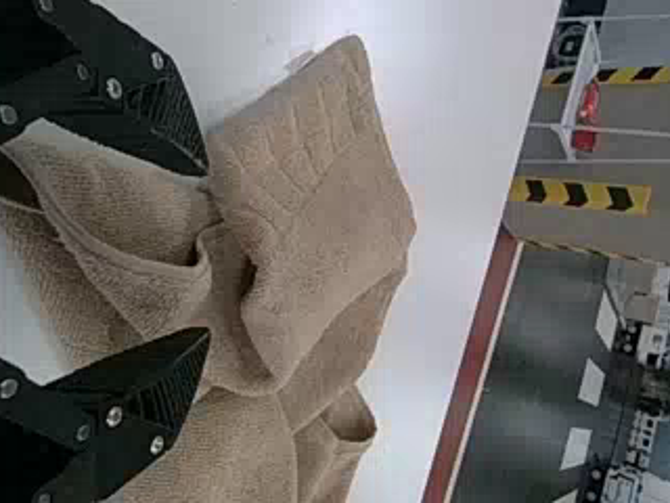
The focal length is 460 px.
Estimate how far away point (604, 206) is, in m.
2.081
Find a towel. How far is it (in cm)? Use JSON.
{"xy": [149, 237], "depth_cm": 23.0}
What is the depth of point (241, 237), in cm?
26.8
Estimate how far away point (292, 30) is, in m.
0.313
